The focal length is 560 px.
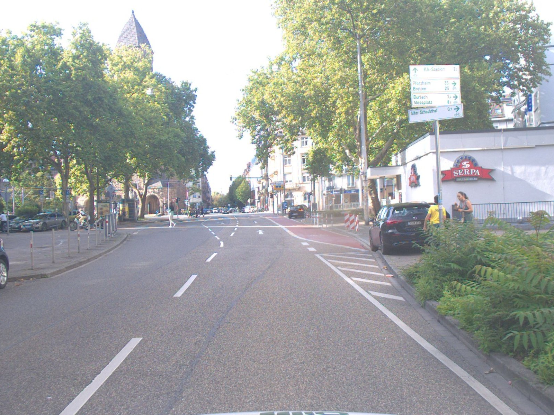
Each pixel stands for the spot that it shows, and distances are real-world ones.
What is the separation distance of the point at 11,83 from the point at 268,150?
2079 cm

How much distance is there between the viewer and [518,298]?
17.8 ft

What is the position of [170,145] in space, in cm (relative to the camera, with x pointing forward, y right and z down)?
(7047, -1339, -743)

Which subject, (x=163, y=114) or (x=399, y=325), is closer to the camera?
(x=399, y=325)

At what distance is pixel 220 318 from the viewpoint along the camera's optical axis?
758 cm

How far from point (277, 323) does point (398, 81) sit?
85.6 feet

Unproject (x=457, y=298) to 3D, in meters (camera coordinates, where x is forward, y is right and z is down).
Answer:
(7.45, 2.40, 1.16)

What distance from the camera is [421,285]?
28.0 feet

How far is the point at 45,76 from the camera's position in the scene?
154 feet

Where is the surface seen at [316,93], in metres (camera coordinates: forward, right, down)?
(33.80, 2.41, -6.59)

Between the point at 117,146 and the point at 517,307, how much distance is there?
5562cm

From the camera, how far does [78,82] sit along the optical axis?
4953cm

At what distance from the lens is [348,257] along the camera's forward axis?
16.0 m

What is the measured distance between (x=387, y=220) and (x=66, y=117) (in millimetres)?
37413

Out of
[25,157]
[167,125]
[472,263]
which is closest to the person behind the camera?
[472,263]

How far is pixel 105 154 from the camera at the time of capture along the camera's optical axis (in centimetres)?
5456

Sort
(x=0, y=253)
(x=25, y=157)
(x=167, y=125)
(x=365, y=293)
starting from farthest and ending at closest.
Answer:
(x=167, y=125) > (x=25, y=157) > (x=0, y=253) > (x=365, y=293)

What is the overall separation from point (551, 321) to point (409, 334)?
6.25 feet

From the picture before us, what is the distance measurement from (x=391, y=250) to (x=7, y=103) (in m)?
35.9

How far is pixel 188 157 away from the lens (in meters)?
71.6

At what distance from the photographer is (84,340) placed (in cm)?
648

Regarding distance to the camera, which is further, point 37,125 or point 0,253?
point 37,125

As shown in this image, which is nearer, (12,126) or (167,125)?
(12,126)
